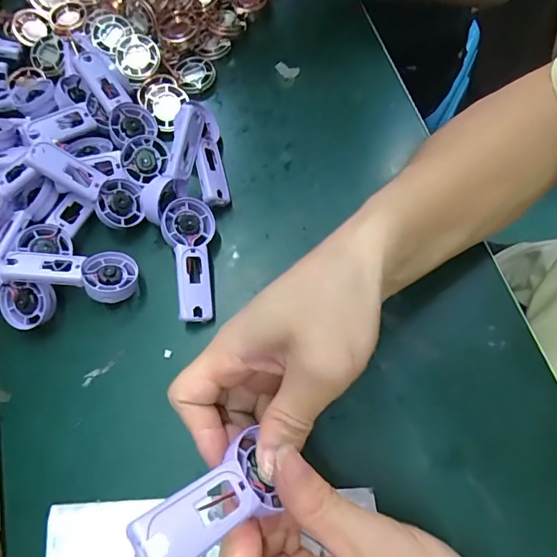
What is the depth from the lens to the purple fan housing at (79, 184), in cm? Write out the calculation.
Opposite edges: (33, 145), (143, 219)
Actual size across the line of sight ≈ 10.2 cm
Size in the image = sqrt((143 - 33)^2 + (219 - 145)^2) = 133 px
Focal length ≈ 440 px
Distance from the camera = focal length * actual size / size in the image = 440 * 10.2 / 133 = 33.7 cm
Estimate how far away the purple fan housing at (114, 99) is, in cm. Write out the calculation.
Opposite edges: (91, 51), (135, 137)
Actual size across the line of sight ≈ 8.3 cm
Size in the image = sqrt((135 - 91)^2 + (137 - 51)^2) = 97 px
Distance from the camera = focal length * actual size / size in the image = 440 * 8.3 / 97 = 37.6 cm
